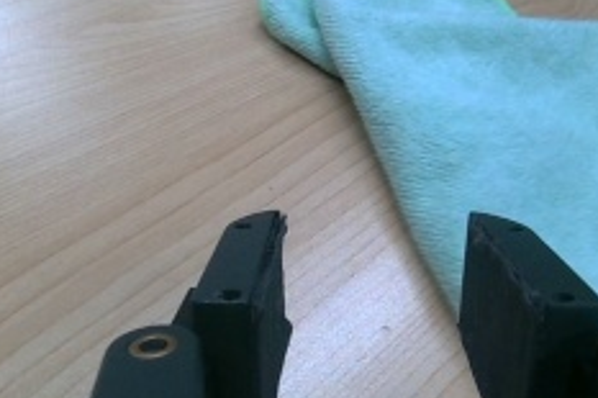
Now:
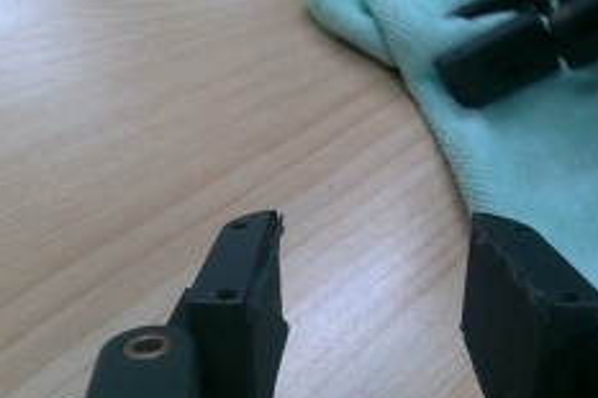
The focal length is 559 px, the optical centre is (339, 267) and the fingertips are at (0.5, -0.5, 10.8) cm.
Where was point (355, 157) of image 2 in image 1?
[295, 162]
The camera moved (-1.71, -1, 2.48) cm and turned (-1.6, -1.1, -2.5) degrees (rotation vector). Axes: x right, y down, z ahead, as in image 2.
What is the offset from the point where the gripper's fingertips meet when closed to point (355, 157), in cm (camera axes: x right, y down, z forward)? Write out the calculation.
In image 1: (295, 162)
Lens distortion: small
With the camera's turn undone = (295, 162) rotated by (1.6, 1.1, 2.5) degrees = (311, 144)
Disparity in x = 311 − 355 = -44 px
Pixels from centre = 311 − 339 = -28 px
Depth = (focal length × move right − pixels from centre × move ahead) / disparity = (559 × (-1.71) − (-28) × 2.48) / (-44) = (-955.89 − (-69.44)) / (-44) = -886.45 / (-44) = 20.1 cm
Right of the camera = (x − centre x) × depth / focal length = (355 − 339) × 20.1 / 559 = 0.6 cm
Down from the camera = (y − centre y) × depth / focal length = (157 − 267) × 20.1 / 559 = -4.0 cm
Offset = (right, down, depth) − fingertips = (0.6, -4.0, 20.1) − (0.5, -0.5, 10.8) = (0.1, -3.5, 9.3) cm
Is that point where the fingertips would close? no
